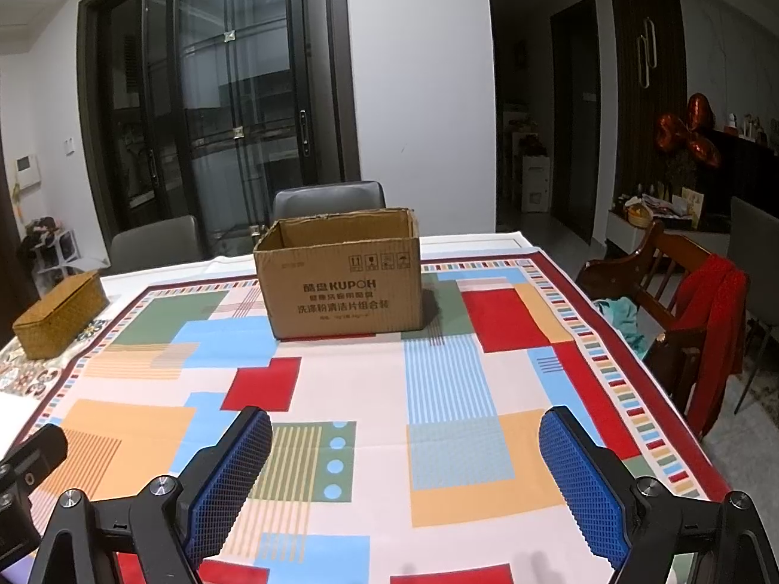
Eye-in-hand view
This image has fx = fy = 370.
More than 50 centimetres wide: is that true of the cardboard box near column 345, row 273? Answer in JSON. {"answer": false}
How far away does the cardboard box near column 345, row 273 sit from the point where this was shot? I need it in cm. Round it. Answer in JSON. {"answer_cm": 50}
